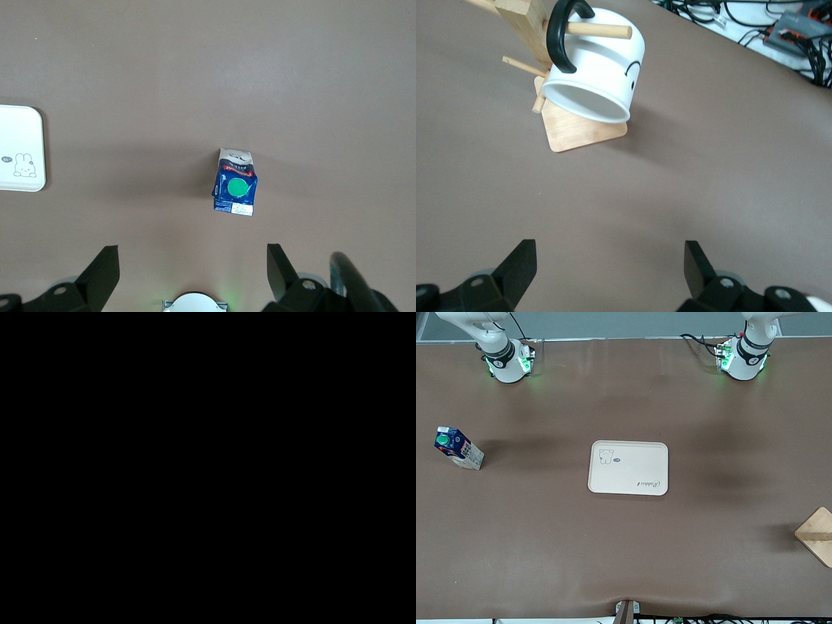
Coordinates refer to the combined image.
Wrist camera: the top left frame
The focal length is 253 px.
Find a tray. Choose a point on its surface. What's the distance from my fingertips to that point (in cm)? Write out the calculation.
Where the fingertips would meet: pixel (192, 248), depth ≈ 16.4 cm
Tray: pixel (20, 149), depth ≈ 63.9 cm
Ahead = object depth - fingertip depth = 63.9 - 16.4 = 47.5 cm
Right of the fingertips ≈ -47.4 cm
Down from the fingertips ≈ -8.0 cm
Total distance = √(ahead² + right² + down²) = √(47.5² + (-47.4)² + (-8.0)²) = 67.6 cm
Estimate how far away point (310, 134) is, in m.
0.613
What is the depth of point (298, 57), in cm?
57.8
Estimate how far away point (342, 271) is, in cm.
11.1
